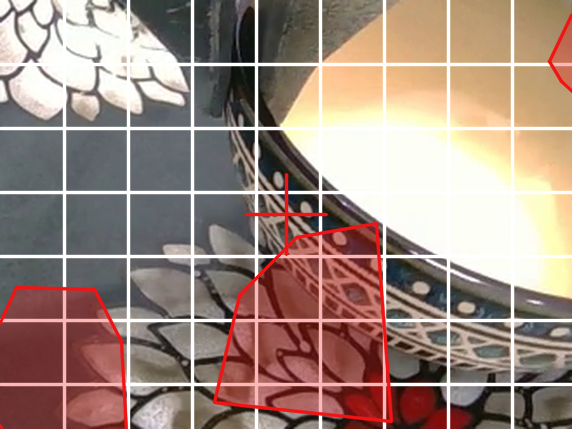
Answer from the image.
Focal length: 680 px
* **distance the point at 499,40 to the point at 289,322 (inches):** 4
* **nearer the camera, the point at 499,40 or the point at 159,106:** point at 499,40
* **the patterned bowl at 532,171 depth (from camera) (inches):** 7
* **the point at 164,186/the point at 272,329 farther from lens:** point at 164,186
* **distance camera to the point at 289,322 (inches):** 7
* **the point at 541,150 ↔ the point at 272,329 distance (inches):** 3
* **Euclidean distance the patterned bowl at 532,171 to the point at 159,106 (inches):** 4
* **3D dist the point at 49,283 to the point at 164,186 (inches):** 2
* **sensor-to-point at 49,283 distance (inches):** 6
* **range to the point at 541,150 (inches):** 7
